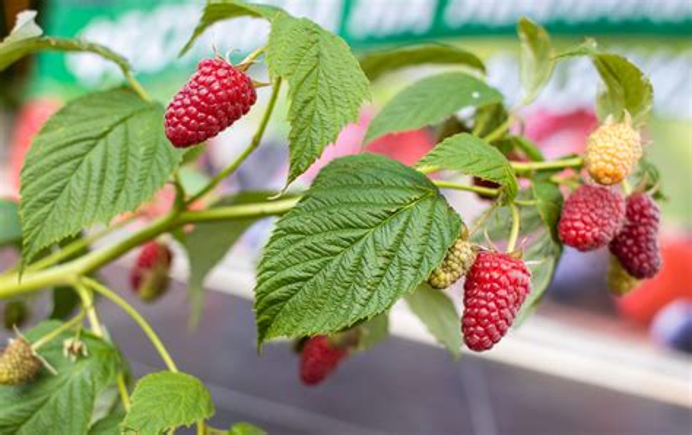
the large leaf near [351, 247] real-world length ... 6.1 cm
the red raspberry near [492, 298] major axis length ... 2.8 cm
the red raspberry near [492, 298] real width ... 1.6 cm
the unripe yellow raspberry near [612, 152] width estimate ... 1.6 cm
